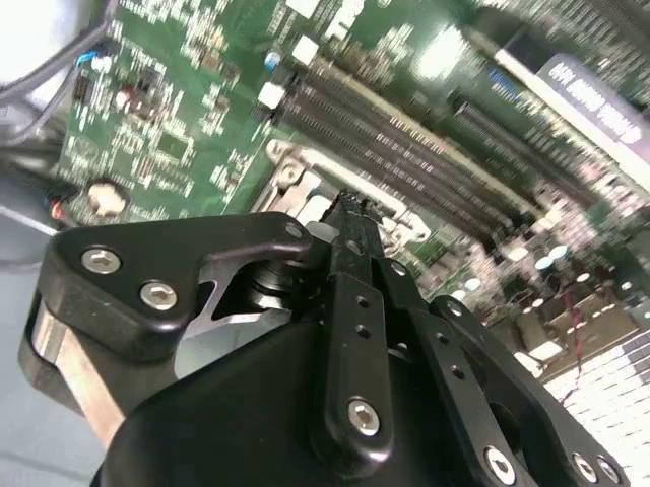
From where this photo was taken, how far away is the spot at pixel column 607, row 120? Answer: The camera's distance to the spot at pixel column 607, row 120 comes out to 11.4 cm.
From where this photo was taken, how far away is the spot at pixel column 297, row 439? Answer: The camera's distance to the spot at pixel column 297, row 439 comes out to 6.2 cm.
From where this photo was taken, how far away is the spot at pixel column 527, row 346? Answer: The camera's distance to the spot at pixel column 527, row 346 comes out to 24.7 cm.
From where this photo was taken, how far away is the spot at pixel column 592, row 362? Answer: The camera's distance to the spot at pixel column 592, row 362 comes out to 22.8 cm.
